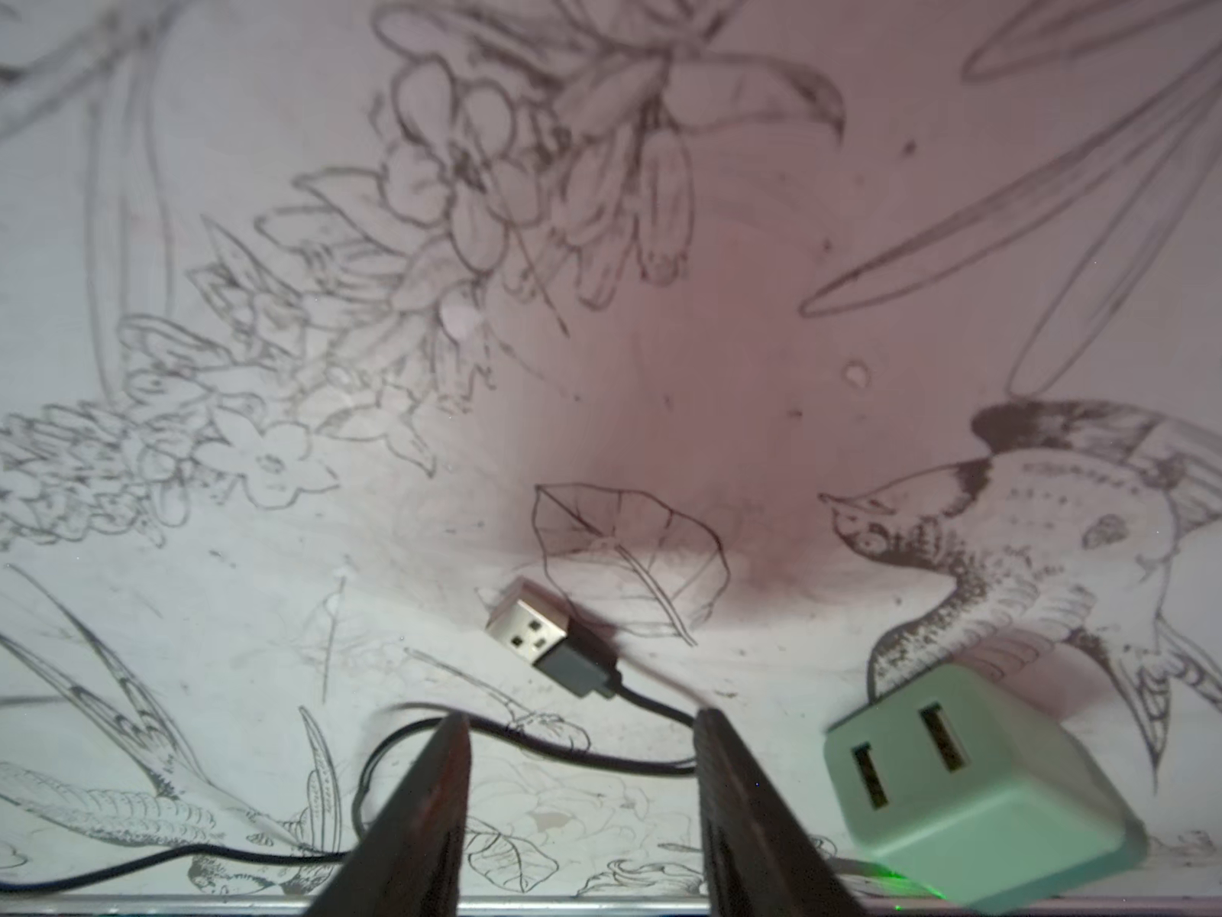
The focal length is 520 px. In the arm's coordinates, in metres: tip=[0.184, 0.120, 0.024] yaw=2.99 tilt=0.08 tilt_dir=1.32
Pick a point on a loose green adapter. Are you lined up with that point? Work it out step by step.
Loose green adapter: pixel (972, 785)
Spot straight below the gripper: (586, 672)
Offset right in the picture ≈ 0.074 m
Offset up in the picture ≈ -0.011 m
Picture right, in the arm's axes = (cos(yaw), sin(yaw)) = (cos(2.99), sin(2.99)) = (-0.989, 0.151)
Picture up, in the arm's axes = (-sin(yaw), cos(yaw)) = (-0.151, -0.989)
Move = offset right · picture right + offset up · picture up = 0.074 · (-0.989, 0.151) + (-0.011) · (-0.151, -0.989) = (-0.072, 0.022) m
New position = tip + move = (0.184, 0.120) + (-0.072, 0.022) = (0.112, 0.142) m
Distance to move = √((-0.072)² + 0.022²) = 0.075 m
Lined up (within 0.02 m)? 0.075 ≥ 0.02, so no
